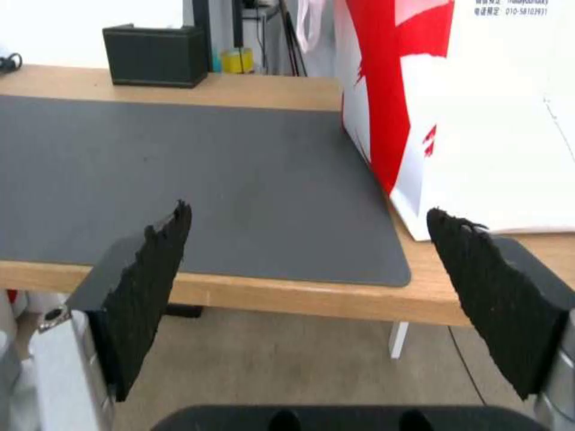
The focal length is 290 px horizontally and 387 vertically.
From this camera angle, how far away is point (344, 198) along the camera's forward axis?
37.6 centimetres

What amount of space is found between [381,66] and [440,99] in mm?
65

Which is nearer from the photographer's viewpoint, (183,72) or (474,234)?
(474,234)

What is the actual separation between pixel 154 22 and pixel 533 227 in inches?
35.30

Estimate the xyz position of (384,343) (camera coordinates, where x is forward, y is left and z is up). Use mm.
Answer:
(1215, -392, -398)

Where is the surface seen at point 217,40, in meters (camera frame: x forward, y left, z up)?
(1.078, 0.270, 0.487)

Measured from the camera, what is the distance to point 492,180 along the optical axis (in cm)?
29.0

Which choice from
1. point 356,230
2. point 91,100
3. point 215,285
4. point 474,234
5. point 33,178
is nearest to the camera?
point 474,234

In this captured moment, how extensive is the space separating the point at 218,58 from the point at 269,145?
71.4 cm

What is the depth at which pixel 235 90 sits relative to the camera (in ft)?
2.304

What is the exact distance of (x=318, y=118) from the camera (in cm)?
57.7

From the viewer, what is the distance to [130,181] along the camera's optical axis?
388 mm

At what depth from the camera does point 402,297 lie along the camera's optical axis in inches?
10.83

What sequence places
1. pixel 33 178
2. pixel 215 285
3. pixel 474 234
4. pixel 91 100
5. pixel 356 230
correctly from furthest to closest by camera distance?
pixel 91 100 → pixel 33 178 → pixel 356 230 → pixel 215 285 → pixel 474 234

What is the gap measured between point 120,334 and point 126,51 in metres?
0.756

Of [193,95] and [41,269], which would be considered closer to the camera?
[41,269]

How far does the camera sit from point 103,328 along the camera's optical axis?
71 mm

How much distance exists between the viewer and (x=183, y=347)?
1.168 metres

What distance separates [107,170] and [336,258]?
0.334 metres

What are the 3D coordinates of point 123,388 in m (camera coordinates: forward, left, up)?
(0.077, 0.044, -0.034)

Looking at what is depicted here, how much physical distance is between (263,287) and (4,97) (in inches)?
27.81

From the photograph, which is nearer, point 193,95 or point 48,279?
point 48,279

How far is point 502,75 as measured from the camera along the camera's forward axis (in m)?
0.252
